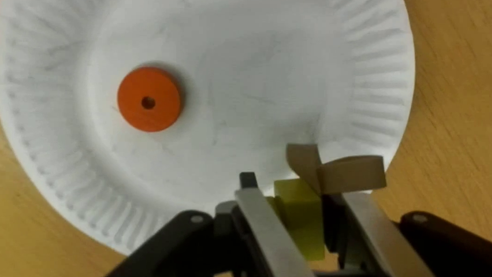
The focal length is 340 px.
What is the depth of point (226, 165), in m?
0.22
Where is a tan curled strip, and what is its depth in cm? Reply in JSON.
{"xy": [351, 174], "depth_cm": 12.2}
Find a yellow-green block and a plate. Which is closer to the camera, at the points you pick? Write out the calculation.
Yellow-green block: pixel (307, 211), depth ≈ 13.1 cm
Plate: pixel (249, 71), depth ≈ 19.9 cm
Compare the depths: 13.1 < 19.9
Closer: yellow-green block
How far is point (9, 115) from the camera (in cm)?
18.5
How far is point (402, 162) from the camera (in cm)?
22.5
